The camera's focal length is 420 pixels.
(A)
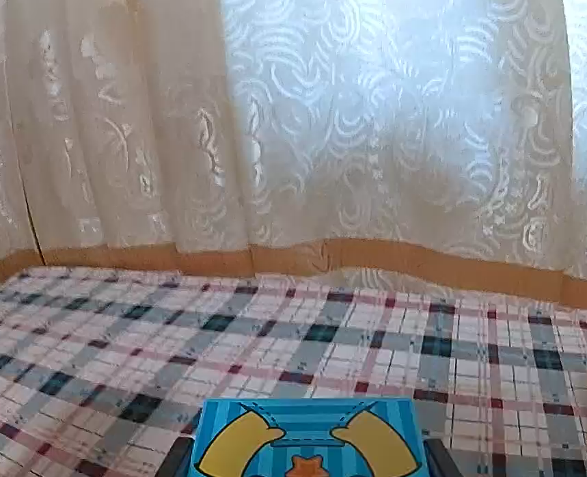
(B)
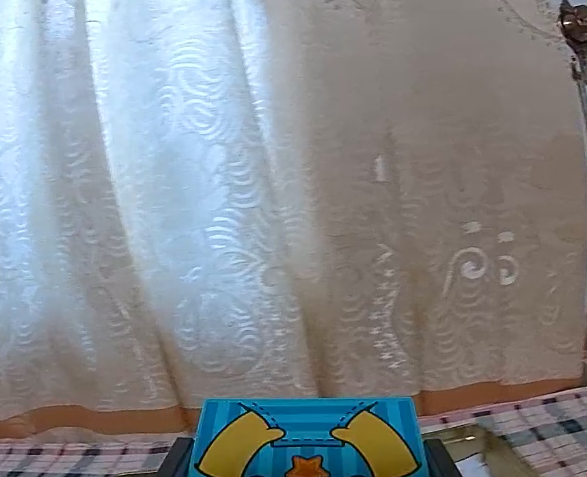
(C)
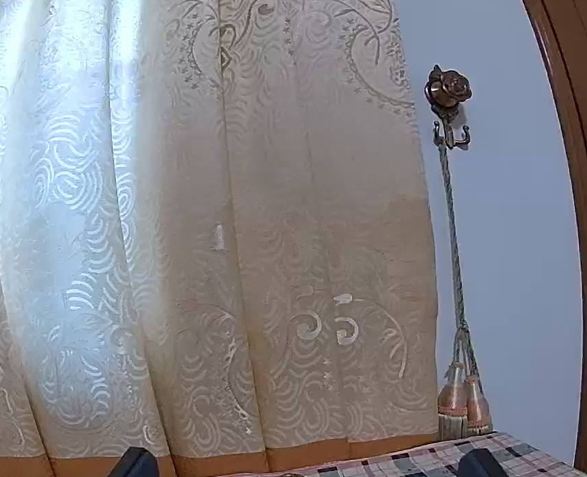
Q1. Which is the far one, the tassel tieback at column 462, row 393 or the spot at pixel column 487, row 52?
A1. The spot at pixel column 487, row 52, by depth.

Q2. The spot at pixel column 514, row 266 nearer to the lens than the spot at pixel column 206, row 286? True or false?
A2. False

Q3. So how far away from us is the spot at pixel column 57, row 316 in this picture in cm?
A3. About 37 cm.

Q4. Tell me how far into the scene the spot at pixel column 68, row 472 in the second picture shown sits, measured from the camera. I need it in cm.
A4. The camera is 34 cm from the spot at pixel column 68, row 472 in the second picture shown.

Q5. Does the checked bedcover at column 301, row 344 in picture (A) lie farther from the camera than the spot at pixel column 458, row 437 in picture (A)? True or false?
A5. True

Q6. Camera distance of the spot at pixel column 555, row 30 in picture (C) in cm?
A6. 64 cm from the camera.

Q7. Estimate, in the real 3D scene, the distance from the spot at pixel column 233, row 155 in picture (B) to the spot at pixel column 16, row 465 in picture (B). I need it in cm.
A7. Approximately 41 cm.

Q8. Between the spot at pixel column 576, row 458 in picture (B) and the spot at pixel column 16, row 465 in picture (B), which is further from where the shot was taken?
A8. The spot at pixel column 16, row 465 in picture (B) lies farther out.

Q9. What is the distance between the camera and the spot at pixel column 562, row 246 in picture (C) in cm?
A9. Its depth is about 57 cm.

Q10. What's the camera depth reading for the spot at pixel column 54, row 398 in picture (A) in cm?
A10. 24 cm, roughly.

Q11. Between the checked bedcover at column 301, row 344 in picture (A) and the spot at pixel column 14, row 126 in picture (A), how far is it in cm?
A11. 43 cm

